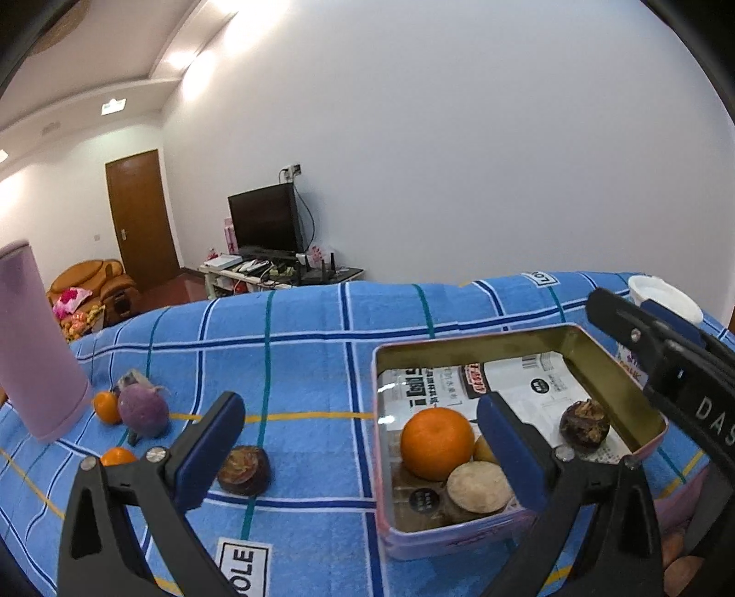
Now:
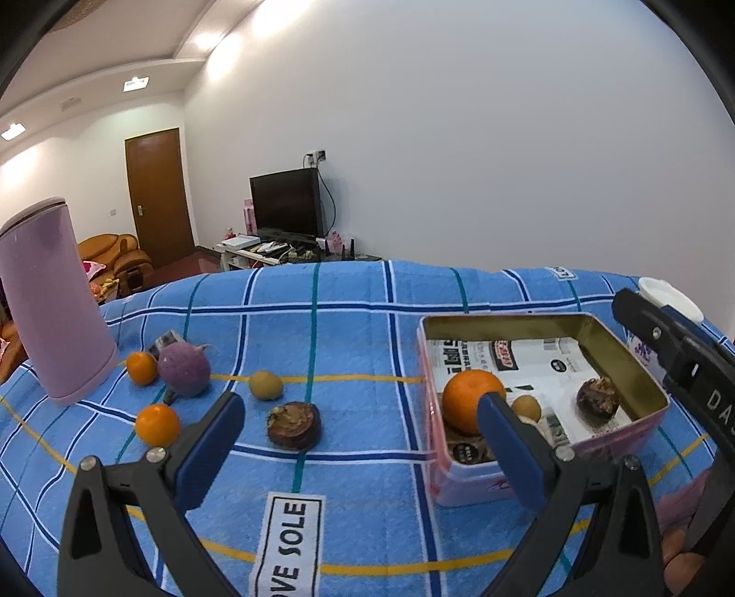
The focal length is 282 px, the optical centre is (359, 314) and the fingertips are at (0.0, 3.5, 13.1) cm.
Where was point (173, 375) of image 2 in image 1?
[130, 419]
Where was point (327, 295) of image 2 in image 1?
[280, 326]
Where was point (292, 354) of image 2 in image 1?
[247, 392]
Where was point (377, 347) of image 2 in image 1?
[334, 381]
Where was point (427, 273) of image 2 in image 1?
[387, 293]
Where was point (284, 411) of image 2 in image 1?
[231, 456]
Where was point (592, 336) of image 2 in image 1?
[578, 348]
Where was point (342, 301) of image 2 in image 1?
[295, 331]
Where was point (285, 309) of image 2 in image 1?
[239, 343]
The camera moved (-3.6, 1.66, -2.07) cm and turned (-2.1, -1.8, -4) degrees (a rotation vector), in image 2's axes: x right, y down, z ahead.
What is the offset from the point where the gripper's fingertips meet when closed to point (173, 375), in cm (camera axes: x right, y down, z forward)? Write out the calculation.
In image 1: (130, 419)
Lens distortion: too large to triangulate
Depth by eye ~ 19.9 cm
Right of the camera ~ -15.9 cm
Down from the camera ~ 5.3 cm
From the fingertips = (right, down, depth) - fingertips = (-15.9, 5.3, 19.9) - (0.0, 3.5, 13.1) = (-15.9, 1.8, 6.8) cm
Between the fingers? no
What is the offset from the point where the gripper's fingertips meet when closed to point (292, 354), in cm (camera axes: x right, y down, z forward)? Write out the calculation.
In image 1: (247, 392)
Lens distortion: too large to triangulate
Depth by eye ~ 26.6 cm
Right of the camera ~ -6.5 cm
Down from the camera ~ 3.9 cm
From the fingertips = (right, down, depth) - fingertips = (-6.5, 3.9, 26.6) - (0.0, 3.5, 13.1) = (-6.5, 0.4, 13.5) cm
Between the fingers? no
